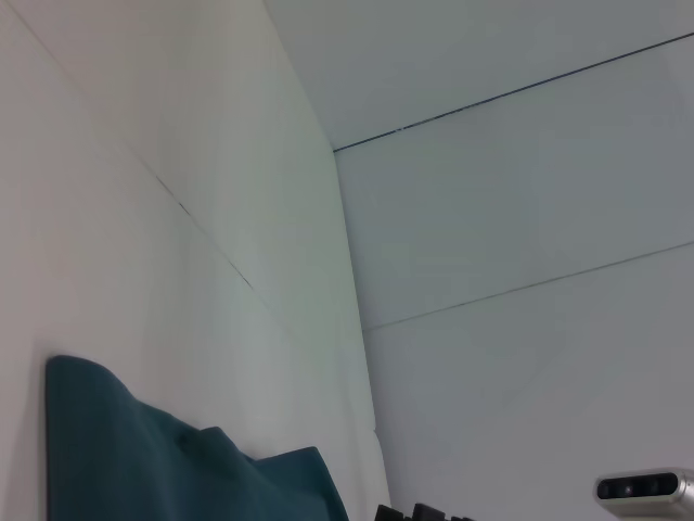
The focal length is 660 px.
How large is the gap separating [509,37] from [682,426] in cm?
66.9

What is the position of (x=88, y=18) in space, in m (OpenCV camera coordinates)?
(-0.166, -0.162, 0.440)

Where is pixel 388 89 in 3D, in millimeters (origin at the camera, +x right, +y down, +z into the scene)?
(87, -313, 1182)

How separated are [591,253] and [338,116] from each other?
0.502 metres

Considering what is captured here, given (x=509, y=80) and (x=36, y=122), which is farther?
(x=509, y=80)

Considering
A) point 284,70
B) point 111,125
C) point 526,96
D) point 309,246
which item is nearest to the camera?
point 111,125

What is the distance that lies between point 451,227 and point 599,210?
237 millimetres

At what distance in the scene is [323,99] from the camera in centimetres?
118.1

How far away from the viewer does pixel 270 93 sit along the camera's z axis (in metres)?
0.901

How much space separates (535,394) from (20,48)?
824 millimetres

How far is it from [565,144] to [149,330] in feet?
3.088

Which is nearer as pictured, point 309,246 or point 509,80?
point 309,246

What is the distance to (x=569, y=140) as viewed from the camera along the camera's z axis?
115.6 centimetres

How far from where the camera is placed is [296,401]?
25.31 inches

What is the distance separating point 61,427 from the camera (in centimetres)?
29.0

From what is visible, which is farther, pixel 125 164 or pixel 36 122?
pixel 125 164

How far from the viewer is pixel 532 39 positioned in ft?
3.742

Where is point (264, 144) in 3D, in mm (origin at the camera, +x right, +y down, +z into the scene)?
(-91, -144, 793)

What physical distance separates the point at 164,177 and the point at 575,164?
2.756 feet

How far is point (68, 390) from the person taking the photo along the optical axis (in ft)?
0.984

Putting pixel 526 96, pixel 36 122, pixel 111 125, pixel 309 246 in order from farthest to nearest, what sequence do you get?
pixel 526 96 → pixel 309 246 → pixel 111 125 → pixel 36 122

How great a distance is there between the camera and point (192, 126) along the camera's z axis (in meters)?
0.574

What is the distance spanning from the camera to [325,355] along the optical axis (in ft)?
2.633
